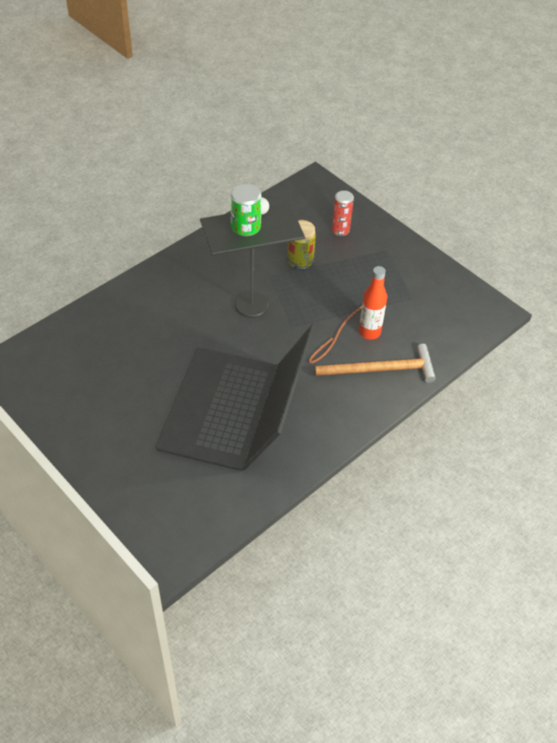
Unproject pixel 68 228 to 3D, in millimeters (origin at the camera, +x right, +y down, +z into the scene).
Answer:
(-859, -583, 3754)

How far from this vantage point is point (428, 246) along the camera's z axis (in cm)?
269.4

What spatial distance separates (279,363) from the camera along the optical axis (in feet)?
7.764

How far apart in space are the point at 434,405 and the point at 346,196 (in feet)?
3.121

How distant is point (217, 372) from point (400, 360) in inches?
18.80

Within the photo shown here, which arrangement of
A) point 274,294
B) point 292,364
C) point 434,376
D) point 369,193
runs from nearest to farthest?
point 292,364 < point 434,376 < point 274,294 < point 369,193

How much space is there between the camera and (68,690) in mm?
2591

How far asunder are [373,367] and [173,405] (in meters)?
0.525

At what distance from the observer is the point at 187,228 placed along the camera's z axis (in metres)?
3.776

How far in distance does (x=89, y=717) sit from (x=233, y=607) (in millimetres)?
509

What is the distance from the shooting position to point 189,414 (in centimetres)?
228.1

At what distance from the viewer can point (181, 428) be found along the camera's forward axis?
7.397ft

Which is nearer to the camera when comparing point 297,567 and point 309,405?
point 309,405

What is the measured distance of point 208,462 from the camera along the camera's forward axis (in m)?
2.205

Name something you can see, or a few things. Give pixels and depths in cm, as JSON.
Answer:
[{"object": "bottle", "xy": [373, 306], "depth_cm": 236.4}]

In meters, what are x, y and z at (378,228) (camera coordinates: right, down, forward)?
(0.297, -0.425, 2.734)

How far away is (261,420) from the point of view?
2243mm

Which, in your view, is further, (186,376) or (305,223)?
(305,223)
